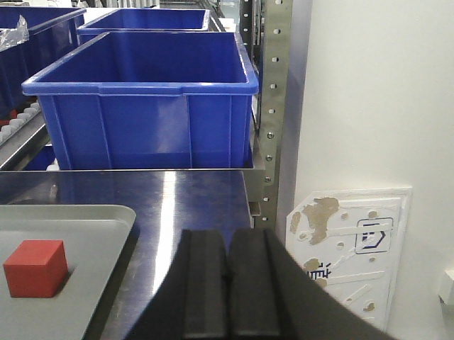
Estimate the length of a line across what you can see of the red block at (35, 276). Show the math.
Actual size: about 4.7 cm
Opposite edges: (35, 240), (35, 297)
Apparent size = 297 - 240 = 57 px
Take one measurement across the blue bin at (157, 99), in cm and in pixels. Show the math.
Actual size: about 31.6 cm
Opposite edges: (39, 101), (251, 99)
Apparent size = sqrt((251 - 39)^2 + (101 - 99)^2) = 212 px
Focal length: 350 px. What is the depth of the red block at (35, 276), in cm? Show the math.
Distance from the camera = focal length * actual size / apparent size = 350 * 4.7 / 57 = 28.9 cm
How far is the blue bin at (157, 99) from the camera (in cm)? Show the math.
Distance from the camera = focal length * actual size / apparent size = 350 * 31.6 / 212 = 52.2 cm
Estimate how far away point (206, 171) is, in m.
0.544
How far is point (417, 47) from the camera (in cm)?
72.4
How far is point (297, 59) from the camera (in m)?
0.772
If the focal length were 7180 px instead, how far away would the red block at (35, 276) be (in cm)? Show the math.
Distance from the camera = focal length * actual size / apparent size = 7180 * 4.7 / 57 = 592.0 cm
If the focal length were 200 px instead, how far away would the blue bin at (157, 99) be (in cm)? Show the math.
Distance from the camera = focal length * actual size / apparent size = 200 * 31.6 / 212 = 29.8 cm
